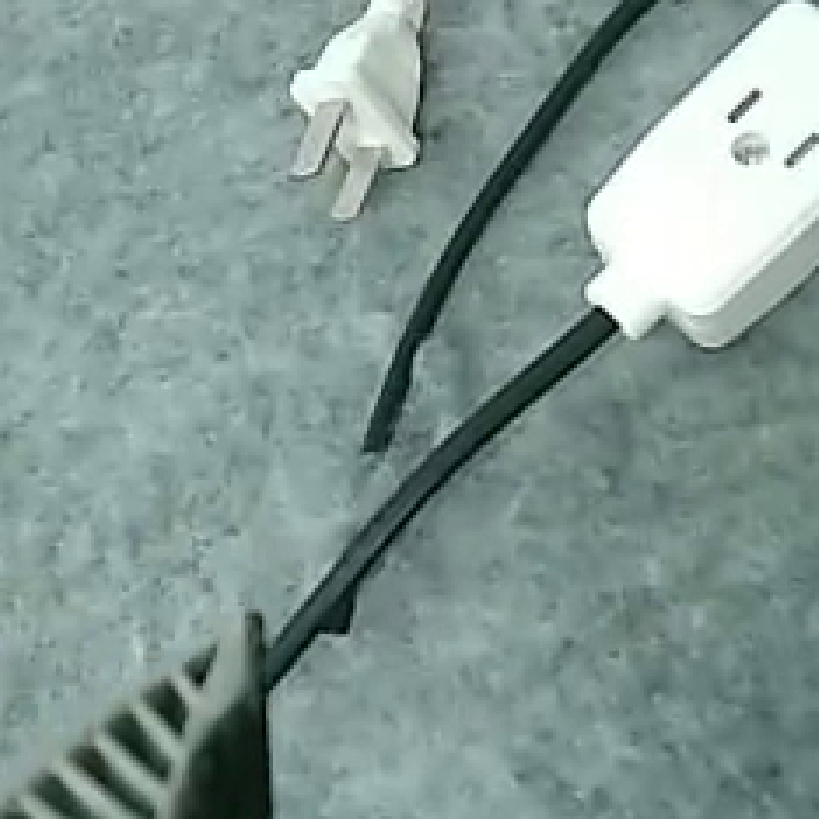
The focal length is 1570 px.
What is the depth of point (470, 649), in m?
0.246
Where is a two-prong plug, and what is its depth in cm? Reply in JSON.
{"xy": [362, 99], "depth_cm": 26.9}
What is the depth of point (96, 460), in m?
0.278
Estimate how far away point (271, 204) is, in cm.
29.0
